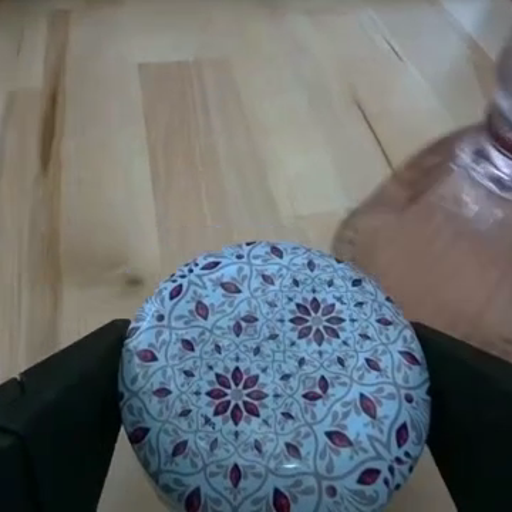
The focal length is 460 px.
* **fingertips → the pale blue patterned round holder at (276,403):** 1.1 in.
